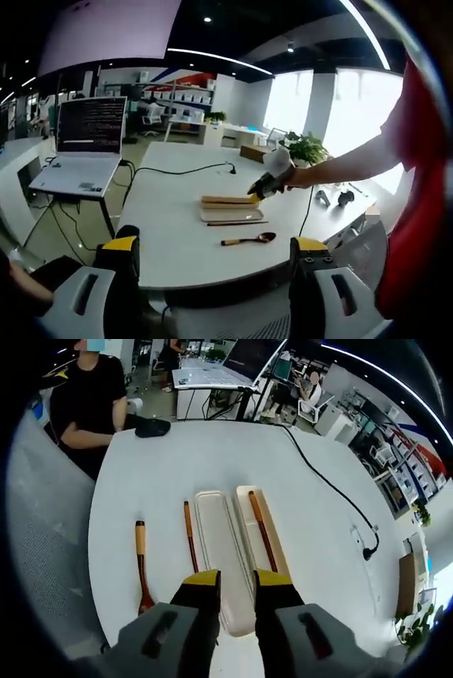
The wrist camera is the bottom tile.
What is the distance between the camera and the spot at (189, 533) in inches?
Answer: Around 8.6 inches.
Tell me if the spot at (304, 462) is beyond 10 inches from the camera.
Answer: Yes.
Checking: how far is the wooden spoon @ (142, 564) from the brown wooden utensil @ (262, 531) in inches?
Answer: Around 7.8 inches.
What depth would a depth sensor at the camera report for the thin brown stick @ (189, 538) in inches?
Answer: Around 8.5 inches.
Find the distance between the cutlery case @ (216, 529) and the camera. Use inches.
Answer: Around 9.4 inches.
